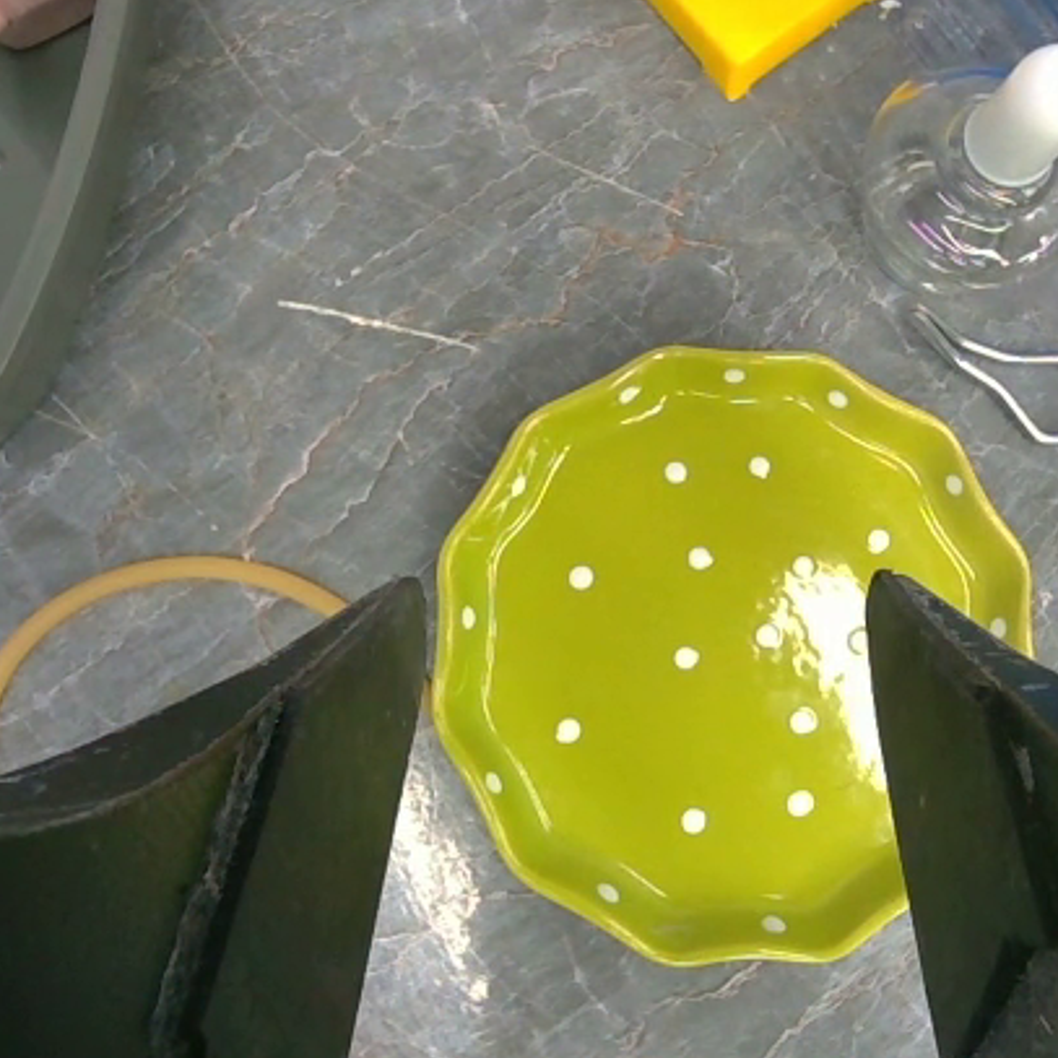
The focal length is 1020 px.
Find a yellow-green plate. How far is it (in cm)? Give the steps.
Location: (656, 700)
Opposite edges: (582, 914), (847, 372)
Apparent size = sqrt((847 - 582)**2 + (914 - 372)**2) = 603 px
True size ~ 19.0 cm
Distance from the camera = focal length * true size / apparent size = 1020 * 19.0 / 603 = 32.1 cm
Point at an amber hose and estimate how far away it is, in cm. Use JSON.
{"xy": [141, 575], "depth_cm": 32.3}
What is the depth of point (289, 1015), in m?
0.094
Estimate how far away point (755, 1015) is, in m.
0.325
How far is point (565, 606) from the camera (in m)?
0.331
